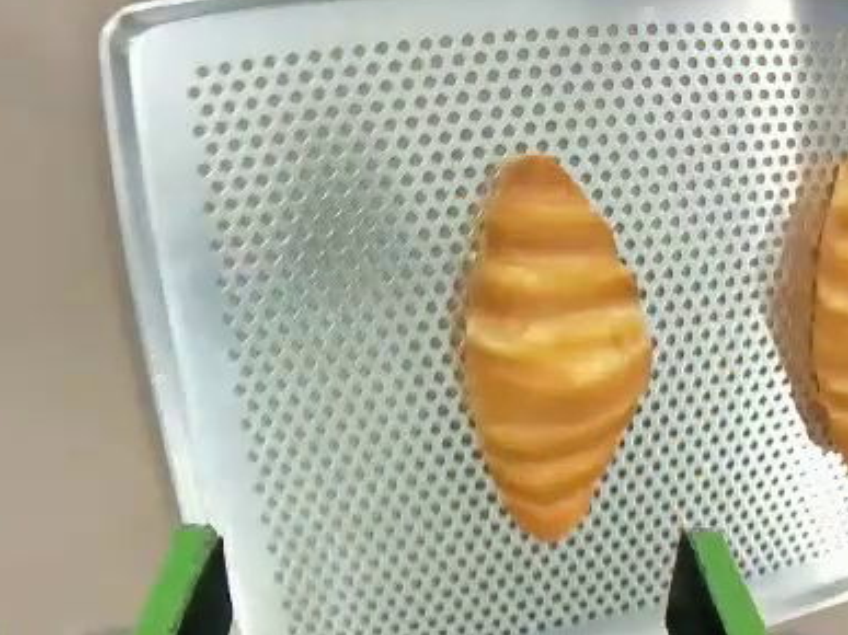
What's your best estimate of how long the croissant at pixel <559, 349> is?
Options: 0.07 metres | 0.14 metres | 0.59 metres | 0.29 metres
Answer: 0.14 metres
Hey, how wide's the croissant at pixel <559, 349>?
Options: 0.02 metres | 0.07 metres | 0.03 metres | 0.14 metres
Answer: 0.07 metres
camera to the perforated metal tray distance pls
Options: 0.28 metres | 1.35 metres | 0.80 metres | 0.47 metres
Answer: 0.28 metres
